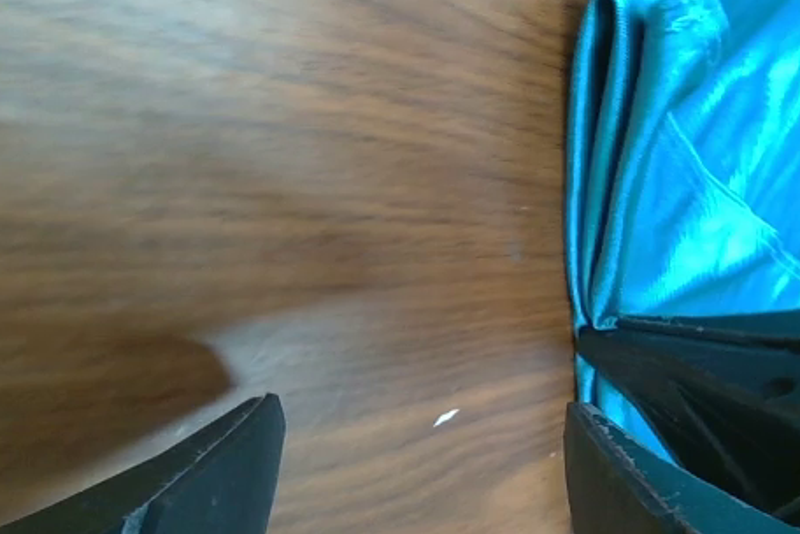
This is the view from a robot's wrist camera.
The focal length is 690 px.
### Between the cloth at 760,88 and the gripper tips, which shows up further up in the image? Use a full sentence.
The cloth at 760,88 is further up in the image.

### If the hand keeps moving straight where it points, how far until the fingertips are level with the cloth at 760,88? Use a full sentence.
The cloth at 760,88 lies ahead of the gripper tips, along the gripper axis, by 6.2 inches.

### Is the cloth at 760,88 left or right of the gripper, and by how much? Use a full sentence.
The side offset from the fingertips to the cloth at 760,88 works out to 5.0 inches to the right.

